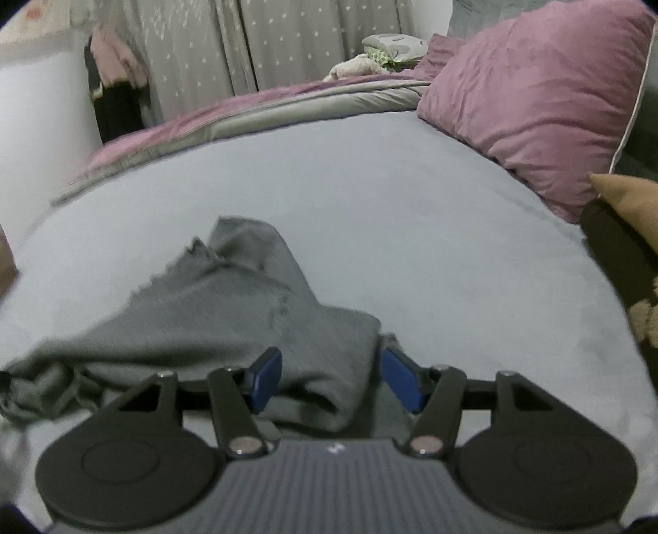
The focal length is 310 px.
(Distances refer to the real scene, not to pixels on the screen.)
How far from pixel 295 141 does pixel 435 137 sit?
34.4cm

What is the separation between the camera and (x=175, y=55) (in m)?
1.687

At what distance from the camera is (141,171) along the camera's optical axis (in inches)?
34.87

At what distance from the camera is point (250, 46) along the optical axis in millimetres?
1732

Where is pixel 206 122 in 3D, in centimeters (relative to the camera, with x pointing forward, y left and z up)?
(89.4, 44.7, 55.9)

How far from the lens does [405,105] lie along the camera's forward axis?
82.8 centimetres

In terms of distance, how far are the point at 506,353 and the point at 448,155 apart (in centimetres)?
42.2

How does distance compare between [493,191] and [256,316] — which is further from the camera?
[493,191]

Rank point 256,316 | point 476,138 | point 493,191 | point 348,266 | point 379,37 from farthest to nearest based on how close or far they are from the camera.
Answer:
point 379,37 → point 476,138 → point 493,191 → point 348,266 → point 256,316

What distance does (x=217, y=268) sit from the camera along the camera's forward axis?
0.261 metres

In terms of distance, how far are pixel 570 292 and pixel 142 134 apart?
5.304ft

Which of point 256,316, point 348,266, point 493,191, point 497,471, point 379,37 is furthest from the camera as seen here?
point 379,37

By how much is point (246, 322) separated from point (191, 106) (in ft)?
8.346

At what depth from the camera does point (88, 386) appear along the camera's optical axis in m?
0.180

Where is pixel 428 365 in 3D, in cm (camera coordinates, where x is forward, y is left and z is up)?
(21.1, -6.9, -6.1)

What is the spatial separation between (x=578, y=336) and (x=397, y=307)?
0.546ft

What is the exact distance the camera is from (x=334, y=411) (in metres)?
0.168

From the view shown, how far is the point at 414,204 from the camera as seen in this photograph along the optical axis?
384mm

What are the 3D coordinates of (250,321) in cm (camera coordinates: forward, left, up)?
(21.8, 6.2, -2.8)

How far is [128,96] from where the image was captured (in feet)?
5.697

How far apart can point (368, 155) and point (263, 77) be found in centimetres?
199.9

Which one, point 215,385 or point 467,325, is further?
point 467,325

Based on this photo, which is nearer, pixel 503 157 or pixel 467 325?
pixel 467 325
